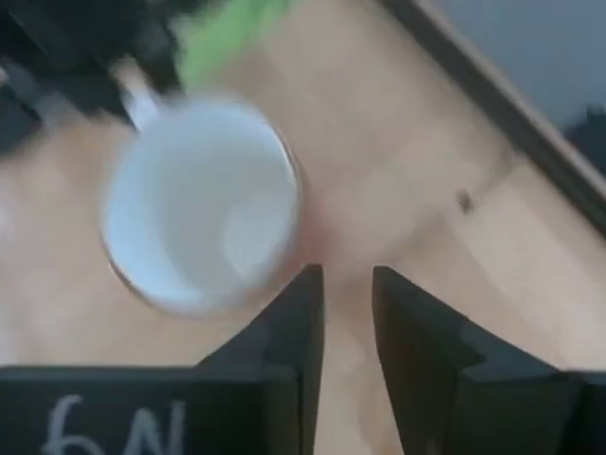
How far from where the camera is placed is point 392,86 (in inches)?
11.01

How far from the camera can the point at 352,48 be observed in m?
0.29

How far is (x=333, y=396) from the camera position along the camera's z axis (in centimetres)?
39.4

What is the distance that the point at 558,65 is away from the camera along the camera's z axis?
0.40 meters

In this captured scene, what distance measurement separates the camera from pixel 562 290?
366mm

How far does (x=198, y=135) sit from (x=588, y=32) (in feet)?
1.40

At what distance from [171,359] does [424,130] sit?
0.750 ft

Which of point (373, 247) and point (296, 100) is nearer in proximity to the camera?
point (373, 247)

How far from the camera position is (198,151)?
203 millimetres

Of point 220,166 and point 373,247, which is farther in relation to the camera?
point 373,247

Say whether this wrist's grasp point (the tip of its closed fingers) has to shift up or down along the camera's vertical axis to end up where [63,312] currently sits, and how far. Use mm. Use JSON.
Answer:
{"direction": "down", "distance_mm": 45}

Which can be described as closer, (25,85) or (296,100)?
(25,85)

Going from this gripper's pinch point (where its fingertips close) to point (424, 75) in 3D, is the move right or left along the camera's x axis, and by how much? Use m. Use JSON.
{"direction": "right", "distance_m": 0.070}

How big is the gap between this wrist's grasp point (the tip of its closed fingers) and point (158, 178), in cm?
13.3

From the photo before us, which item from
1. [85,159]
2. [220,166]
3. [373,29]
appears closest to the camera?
[220,166]

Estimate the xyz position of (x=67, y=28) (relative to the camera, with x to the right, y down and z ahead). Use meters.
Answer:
(-0.128, -0.108, 0.222)

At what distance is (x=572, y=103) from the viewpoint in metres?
0.39

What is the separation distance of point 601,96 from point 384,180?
280 millimetres

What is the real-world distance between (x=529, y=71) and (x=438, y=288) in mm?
236

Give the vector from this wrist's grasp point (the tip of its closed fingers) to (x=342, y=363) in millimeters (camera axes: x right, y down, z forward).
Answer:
(27, 113, 288)

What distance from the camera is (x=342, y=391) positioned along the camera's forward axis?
0.39m

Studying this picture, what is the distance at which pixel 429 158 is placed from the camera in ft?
0.87

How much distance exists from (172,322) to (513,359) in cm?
25.6

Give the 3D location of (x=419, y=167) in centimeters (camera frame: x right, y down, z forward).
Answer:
(7.6, -3.9, 26.5)

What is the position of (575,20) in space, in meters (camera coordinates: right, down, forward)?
(0.278, -0.211, 0.410)

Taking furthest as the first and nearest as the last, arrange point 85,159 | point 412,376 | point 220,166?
point 85,159 → point 220,166 → point 412,376

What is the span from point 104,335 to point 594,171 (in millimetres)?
438
